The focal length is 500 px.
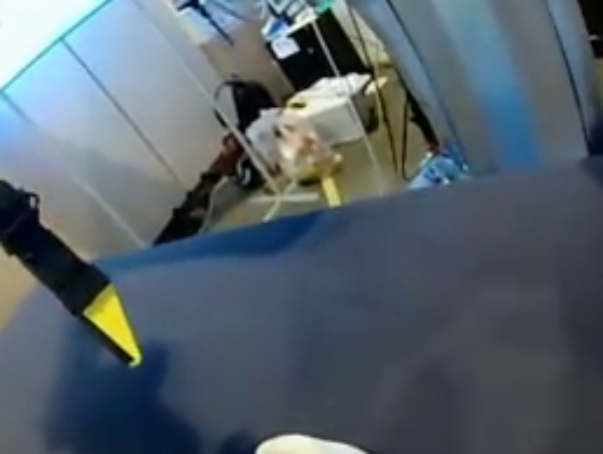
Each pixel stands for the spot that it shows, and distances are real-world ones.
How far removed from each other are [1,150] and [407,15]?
198.1cm

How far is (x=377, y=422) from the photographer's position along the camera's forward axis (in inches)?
12.48

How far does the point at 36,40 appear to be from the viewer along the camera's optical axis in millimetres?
1584

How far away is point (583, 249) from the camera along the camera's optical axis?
0.334 metres

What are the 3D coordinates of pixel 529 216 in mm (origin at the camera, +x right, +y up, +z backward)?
(196, 13, -390)

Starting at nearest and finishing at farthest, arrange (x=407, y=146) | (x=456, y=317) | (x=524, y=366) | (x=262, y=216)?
(x=524, y=366) < (x=456, y=317) < (x=407, y=146) < (x=262, y=216)

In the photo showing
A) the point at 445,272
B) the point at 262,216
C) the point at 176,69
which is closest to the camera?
the point at 445,272

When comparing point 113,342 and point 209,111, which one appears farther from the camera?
point 209,111

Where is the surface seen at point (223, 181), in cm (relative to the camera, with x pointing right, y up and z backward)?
(-45.7, 27.2, -290.1)

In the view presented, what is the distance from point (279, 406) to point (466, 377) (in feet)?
0.490

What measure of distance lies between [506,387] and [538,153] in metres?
0.536

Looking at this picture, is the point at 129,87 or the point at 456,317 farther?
the point at 129,87

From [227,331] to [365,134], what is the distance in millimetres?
2065

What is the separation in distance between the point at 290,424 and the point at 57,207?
217.2 cm

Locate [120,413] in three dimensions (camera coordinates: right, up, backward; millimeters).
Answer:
(-181, -192, -457)

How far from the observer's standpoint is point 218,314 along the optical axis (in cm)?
50.8

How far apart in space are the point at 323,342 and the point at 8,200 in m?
0.276

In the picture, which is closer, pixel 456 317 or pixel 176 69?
pixel 456 317

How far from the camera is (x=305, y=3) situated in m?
2.622

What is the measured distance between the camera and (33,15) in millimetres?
1554

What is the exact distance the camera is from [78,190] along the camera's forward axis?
7.424 feet

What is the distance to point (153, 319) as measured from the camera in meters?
0.568

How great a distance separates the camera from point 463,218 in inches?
16.95
